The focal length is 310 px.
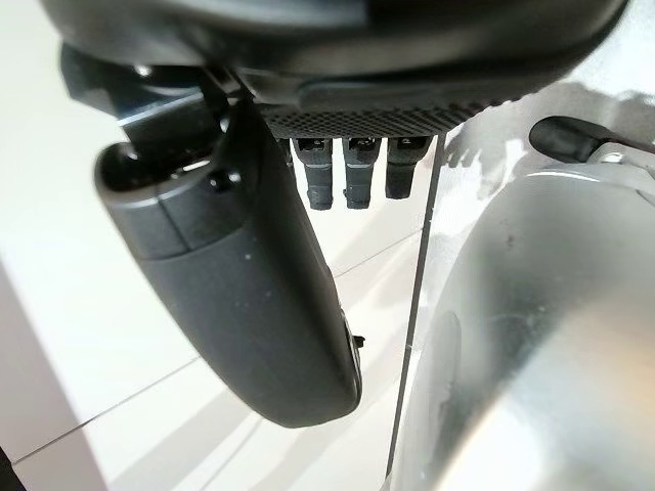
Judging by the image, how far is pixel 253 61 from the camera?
0.048m

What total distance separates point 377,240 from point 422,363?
45.5 cm

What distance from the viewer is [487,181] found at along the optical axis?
723mm

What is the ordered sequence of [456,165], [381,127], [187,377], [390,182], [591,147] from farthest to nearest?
[456,165]
[591,147]
[187,377]
[390,182]
[381,127]

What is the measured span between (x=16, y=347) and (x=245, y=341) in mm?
225

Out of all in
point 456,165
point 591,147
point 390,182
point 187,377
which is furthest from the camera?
point 456,165

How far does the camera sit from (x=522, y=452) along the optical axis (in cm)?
7.3

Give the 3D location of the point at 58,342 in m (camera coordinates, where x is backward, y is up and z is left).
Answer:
(-0.211, -0.060, 0.185)

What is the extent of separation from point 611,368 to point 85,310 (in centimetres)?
28.7

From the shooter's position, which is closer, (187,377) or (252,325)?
(252,325)

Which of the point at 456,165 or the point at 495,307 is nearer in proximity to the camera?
the point at 495,307

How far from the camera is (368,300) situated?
0.577 meters

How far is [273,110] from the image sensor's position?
7.5 cm

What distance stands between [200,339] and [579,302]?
0.347 ft

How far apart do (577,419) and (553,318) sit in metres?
0.026

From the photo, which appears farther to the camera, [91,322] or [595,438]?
[91,322]

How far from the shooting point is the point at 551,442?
0.246 feet

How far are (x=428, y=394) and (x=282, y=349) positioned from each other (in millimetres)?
53

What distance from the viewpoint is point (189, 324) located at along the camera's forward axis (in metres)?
0.062

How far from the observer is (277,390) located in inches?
2.99

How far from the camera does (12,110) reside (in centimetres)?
17.3

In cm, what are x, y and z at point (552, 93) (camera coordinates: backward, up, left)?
(-61.0, 32.2, -44.7)

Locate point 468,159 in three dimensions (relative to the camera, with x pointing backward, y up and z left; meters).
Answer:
(-0.734, 0.230, -0.336)
